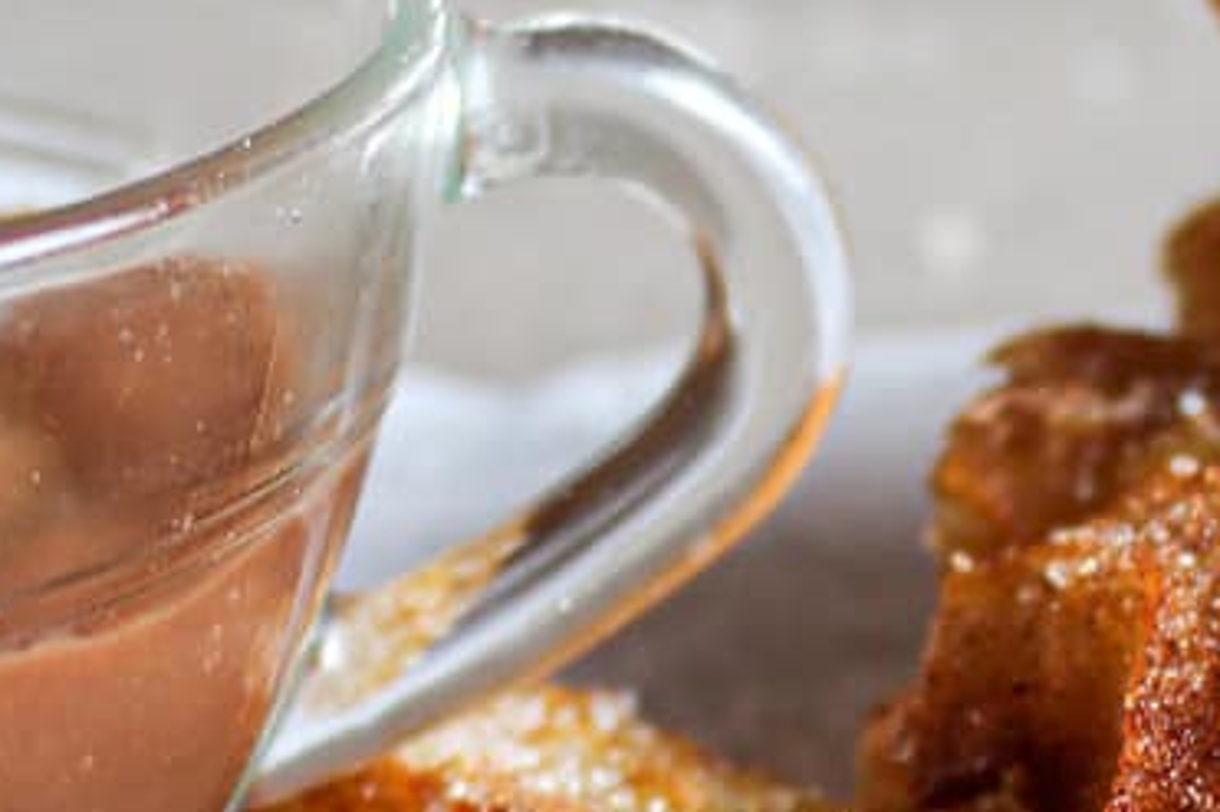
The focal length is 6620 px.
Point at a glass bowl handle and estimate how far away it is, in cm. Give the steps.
Pixel: (636, 468)
Endpoints: (291, 793), (741, 100)
Apparent size = √((741 − 291)² + (793 − 100)²) = 826 px
Actual size ≈ 4.7 cm
Depth = focal length × actual size ÷ apparent size = 6620 × 4.7 ÷ 826 = 37.7 cm
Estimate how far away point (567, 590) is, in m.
0.382
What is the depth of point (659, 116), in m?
0.367
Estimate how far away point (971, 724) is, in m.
0.359
